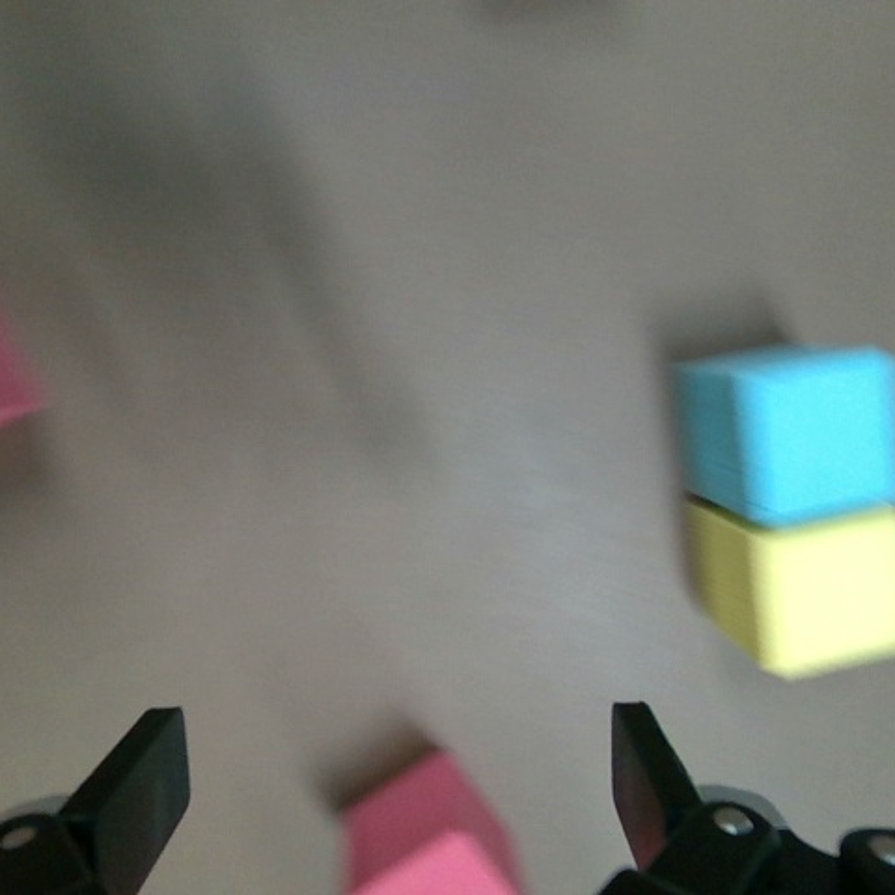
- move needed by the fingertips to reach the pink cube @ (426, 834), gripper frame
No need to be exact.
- right by 3 mm, down by 112 mm, forward by 117 mm
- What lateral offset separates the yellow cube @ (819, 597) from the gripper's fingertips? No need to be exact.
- right by 161 mm
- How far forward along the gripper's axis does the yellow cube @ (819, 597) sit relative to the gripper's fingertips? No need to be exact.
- 122 mm
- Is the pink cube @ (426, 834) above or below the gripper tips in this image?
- below
